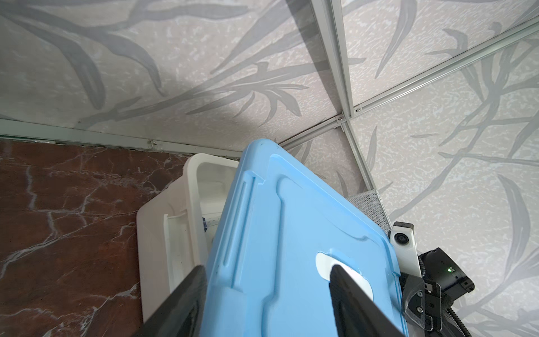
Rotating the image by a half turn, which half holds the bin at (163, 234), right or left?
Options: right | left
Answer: right
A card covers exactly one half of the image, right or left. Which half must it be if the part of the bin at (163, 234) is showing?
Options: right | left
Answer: right
